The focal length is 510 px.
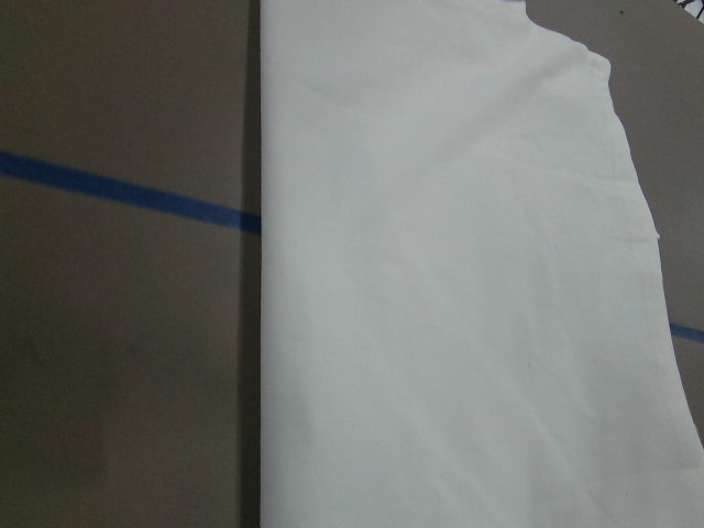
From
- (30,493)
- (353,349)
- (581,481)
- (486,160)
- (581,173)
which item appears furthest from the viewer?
(581,173)

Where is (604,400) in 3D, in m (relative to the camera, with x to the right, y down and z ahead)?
(0.157, 0.084, 0.319)

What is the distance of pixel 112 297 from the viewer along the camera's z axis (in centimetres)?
19.9

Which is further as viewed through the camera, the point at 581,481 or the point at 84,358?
the point at 581,481

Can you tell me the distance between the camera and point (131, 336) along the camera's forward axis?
19.9 cm

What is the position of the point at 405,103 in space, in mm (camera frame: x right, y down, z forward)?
(32, -99, 310)

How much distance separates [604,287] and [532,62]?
18.0 cm

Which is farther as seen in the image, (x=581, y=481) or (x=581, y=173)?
(x=581, y=173)

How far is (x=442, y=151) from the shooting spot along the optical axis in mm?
315

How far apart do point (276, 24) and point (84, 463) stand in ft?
0.76

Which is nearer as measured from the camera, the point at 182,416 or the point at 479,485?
the point at 182,416

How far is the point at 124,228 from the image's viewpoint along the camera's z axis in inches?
8.23

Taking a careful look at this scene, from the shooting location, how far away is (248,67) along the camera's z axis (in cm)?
26.2

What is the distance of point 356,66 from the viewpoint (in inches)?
11.73

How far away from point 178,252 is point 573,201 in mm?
279

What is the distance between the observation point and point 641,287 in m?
0.38

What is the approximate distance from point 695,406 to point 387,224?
0.28m

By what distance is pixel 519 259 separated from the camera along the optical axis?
319 millimetres

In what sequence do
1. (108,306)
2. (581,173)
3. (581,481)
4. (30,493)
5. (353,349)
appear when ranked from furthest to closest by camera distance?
(581,173) → (581,481) → (353,349) → (108,306) → (30,493)

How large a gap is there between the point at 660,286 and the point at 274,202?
1.028 feet

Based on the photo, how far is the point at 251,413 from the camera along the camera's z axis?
8.38 inches

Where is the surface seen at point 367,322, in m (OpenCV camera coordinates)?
(0.008, 0.027, 0.251)

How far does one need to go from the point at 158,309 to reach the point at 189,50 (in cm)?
13.0
